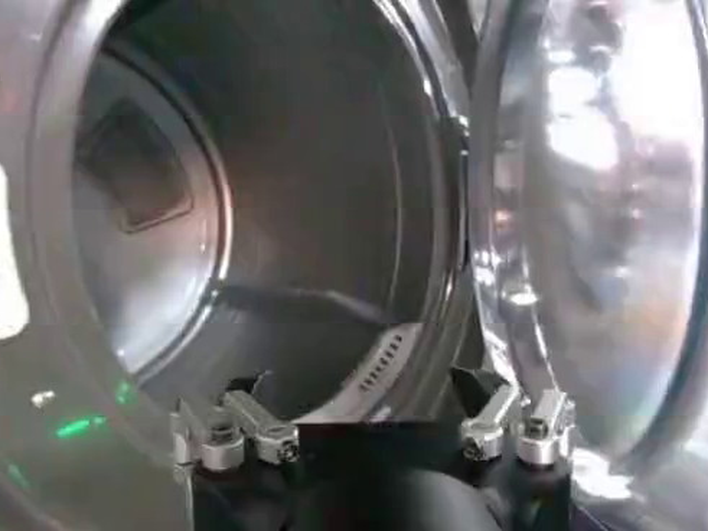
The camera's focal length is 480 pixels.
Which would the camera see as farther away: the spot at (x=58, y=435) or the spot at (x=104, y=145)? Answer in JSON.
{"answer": "spot at (x=104, y=145)"}

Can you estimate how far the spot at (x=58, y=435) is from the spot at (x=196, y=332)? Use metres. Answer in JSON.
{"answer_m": 0.821}

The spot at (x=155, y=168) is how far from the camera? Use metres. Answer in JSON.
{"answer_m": 1.013}

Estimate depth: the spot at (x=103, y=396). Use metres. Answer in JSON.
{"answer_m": 0.254}

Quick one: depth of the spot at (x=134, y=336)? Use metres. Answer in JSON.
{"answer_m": 1.005}

